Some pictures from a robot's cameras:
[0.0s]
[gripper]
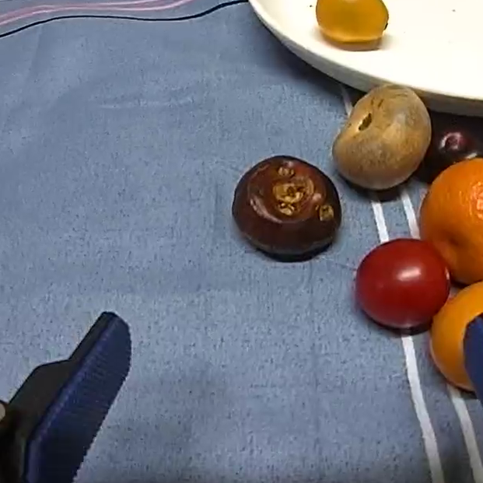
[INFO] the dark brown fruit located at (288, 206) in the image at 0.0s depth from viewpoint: 0.180 meters
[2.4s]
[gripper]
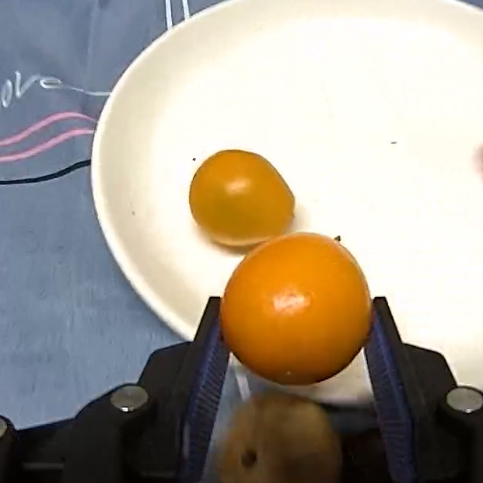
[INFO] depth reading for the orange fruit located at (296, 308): 0.099 meters
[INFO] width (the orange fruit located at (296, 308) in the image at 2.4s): 0.035 meters
